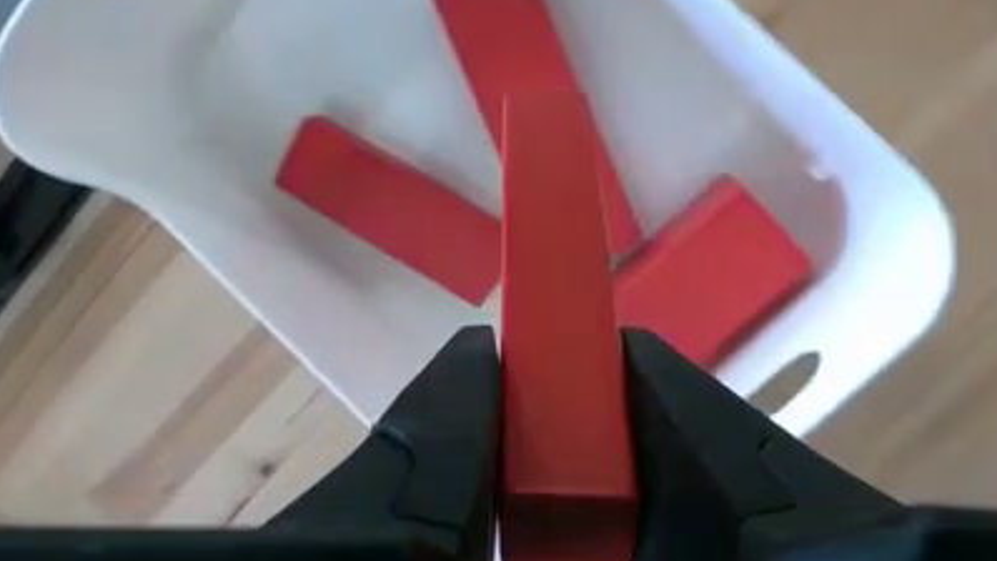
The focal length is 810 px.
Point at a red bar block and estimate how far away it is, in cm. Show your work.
Pixel: (339, 174)
Edges: (374, 243), (418, 170)
Span in pixels = sqrt((418 - 374)**2 + (243 - 170)**2) = 85 px
Real span ~ 2.6 cm
Distance = focal length * real span / span in pixels = 810 * 2.6 / 85 = 24.8 cm
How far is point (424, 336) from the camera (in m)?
0.266
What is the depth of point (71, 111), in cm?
21.1
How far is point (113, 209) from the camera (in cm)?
28.7
